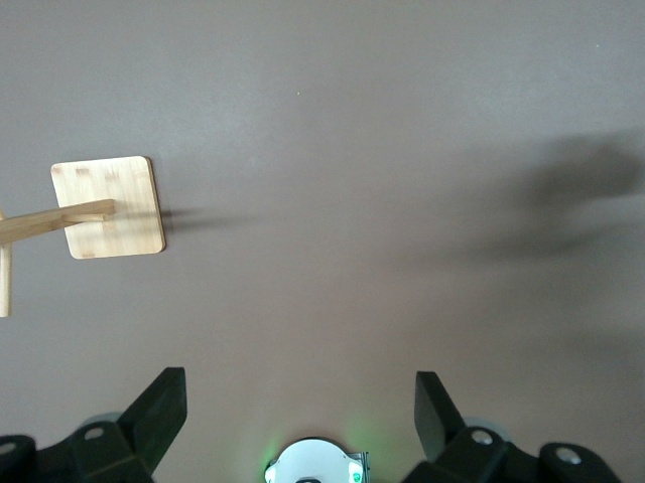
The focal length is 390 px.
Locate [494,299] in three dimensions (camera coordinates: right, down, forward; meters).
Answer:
(0.293, 0.093, 0.677)

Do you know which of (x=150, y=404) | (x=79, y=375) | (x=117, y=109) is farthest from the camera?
(x=79, y=375)

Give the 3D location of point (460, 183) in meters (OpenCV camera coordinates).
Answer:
(0.218, -0.101, 0.633)

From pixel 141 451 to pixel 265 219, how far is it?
54.4 cm

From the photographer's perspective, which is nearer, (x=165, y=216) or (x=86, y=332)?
(x=165, y=216)

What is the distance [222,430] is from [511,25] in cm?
84.9

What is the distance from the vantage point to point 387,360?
2.315 feet

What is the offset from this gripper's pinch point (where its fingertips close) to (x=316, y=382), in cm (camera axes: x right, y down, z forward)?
(-0.6, 19.0, 55.3)

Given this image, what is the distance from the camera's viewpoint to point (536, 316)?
68.3 cm

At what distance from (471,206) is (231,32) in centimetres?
46.5

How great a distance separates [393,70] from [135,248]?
50.8cm

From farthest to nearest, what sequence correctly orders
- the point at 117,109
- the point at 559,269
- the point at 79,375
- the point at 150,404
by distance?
the point at 79,375, the point at 559,269, the point at 117,109, the point at 150,404

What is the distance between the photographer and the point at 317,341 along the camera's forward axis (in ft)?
2.293

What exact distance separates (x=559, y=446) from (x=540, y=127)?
630 millimetres

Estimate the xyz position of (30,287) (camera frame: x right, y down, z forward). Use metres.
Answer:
(-0.521, 0.073, 0.684)

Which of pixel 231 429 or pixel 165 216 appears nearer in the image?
pixel 165 216

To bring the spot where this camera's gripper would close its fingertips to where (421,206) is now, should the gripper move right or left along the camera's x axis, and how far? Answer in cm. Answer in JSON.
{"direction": "right", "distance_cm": 16.8}

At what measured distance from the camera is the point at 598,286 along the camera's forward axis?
0.669 m

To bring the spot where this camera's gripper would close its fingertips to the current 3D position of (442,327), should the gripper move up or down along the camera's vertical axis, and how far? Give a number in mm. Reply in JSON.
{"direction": "down", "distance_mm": 82}

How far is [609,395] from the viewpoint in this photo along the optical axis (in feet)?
2.347

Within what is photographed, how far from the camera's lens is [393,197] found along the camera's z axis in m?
0.640

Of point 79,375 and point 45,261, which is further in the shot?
point 79,375

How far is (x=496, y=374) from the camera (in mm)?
709

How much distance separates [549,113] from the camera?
607 mm

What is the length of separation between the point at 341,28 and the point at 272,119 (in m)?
0.169

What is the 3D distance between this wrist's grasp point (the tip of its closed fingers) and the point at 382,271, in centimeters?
51.6

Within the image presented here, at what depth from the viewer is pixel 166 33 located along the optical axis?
1.933 feet
